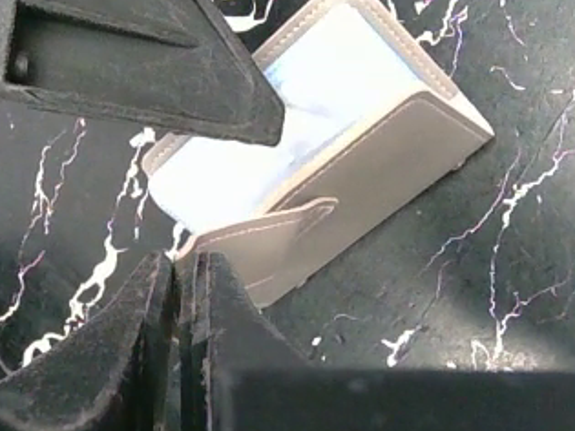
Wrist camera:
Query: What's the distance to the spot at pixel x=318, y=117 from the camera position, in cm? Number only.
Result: 22.4
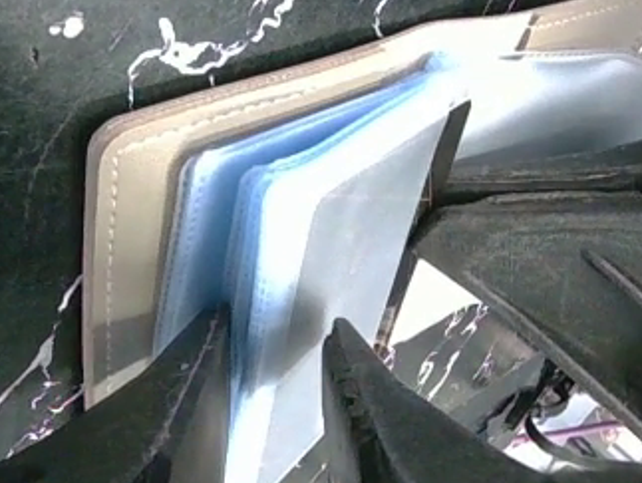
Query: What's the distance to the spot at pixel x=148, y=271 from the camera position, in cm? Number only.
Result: 13.2
